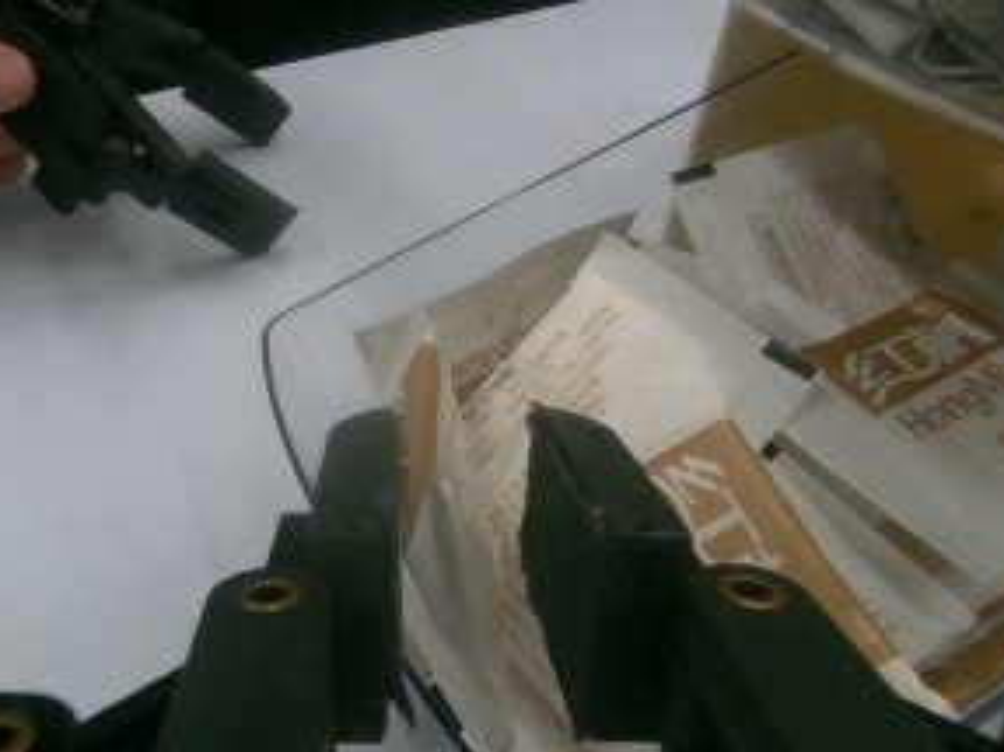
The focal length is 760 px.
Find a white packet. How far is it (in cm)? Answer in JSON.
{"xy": [795, 215], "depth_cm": 16.7}
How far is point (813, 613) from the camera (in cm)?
6.6
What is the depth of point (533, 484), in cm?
9.6
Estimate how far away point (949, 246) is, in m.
0.162
